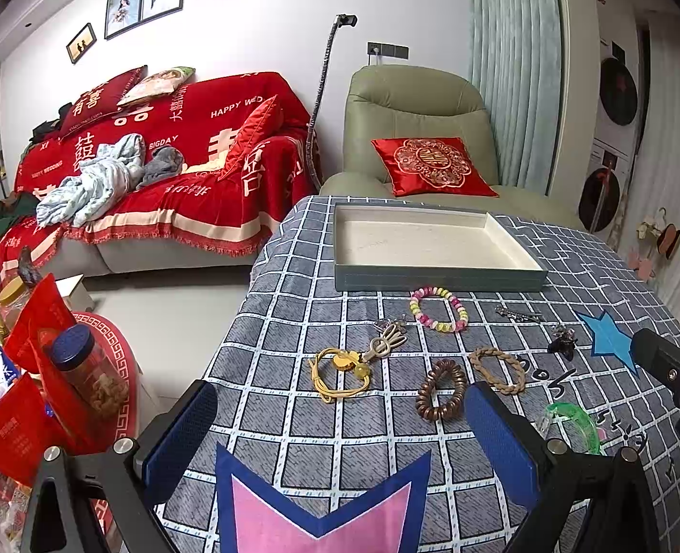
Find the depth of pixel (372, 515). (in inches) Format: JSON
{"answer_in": 5.5}
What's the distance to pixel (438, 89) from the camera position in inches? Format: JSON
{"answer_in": 47.1}
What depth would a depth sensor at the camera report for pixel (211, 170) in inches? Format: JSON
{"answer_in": 49.5}
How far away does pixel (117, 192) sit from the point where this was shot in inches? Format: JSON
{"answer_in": 38.1}
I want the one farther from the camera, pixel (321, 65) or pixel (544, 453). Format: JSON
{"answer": "pixel (321, 65)"}
